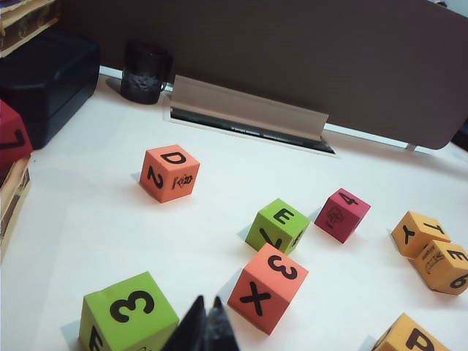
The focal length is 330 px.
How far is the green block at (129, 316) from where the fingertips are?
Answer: approximately 16.6 cm
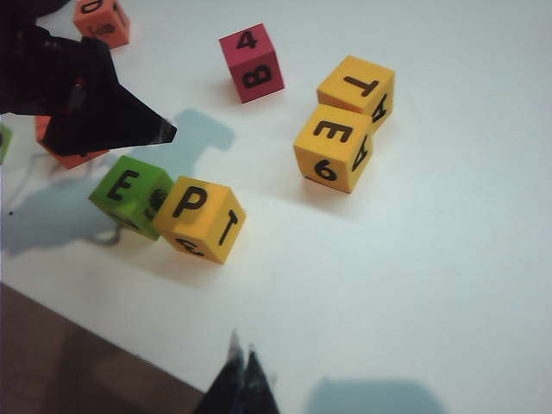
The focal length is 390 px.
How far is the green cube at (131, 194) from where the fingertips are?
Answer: approximately 27.3 cm
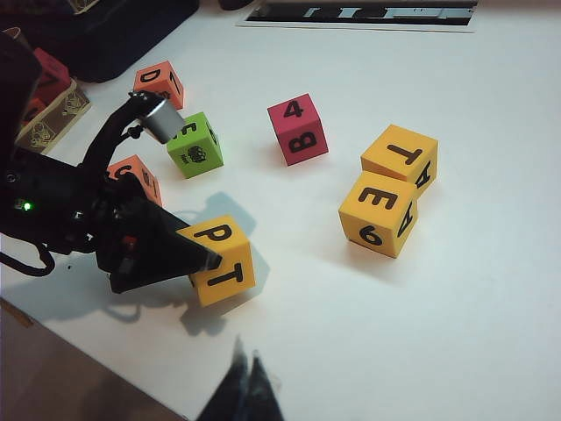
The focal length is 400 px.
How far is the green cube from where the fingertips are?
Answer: approximately 39.8 cm
